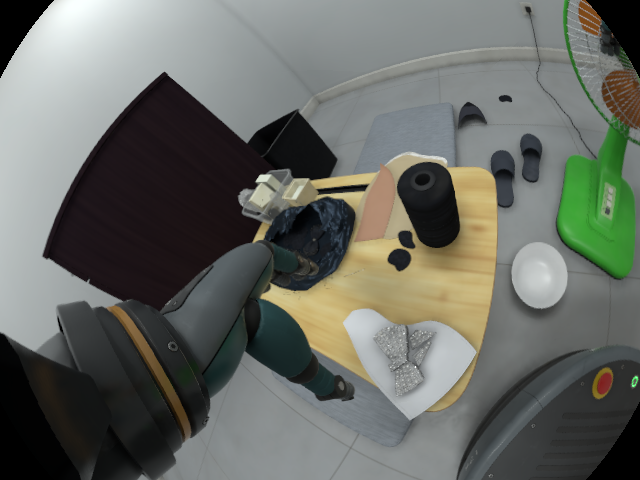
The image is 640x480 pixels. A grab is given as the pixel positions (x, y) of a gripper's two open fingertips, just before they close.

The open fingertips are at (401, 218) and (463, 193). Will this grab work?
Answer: Yes

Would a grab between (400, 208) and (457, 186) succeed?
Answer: Yes

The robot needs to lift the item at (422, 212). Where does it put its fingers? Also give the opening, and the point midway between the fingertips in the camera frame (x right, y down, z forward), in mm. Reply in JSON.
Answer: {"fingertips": [[397, 206], [460, 186]], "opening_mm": 90, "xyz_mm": [139, -56, 249]}

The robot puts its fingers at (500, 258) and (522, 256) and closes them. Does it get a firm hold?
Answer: No

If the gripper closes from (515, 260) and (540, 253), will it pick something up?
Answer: No

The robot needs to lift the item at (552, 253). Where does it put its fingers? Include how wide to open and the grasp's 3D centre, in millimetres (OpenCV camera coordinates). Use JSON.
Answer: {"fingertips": [[519, 245], [537, 268]], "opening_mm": 80, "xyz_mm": [526, 43, 363]}

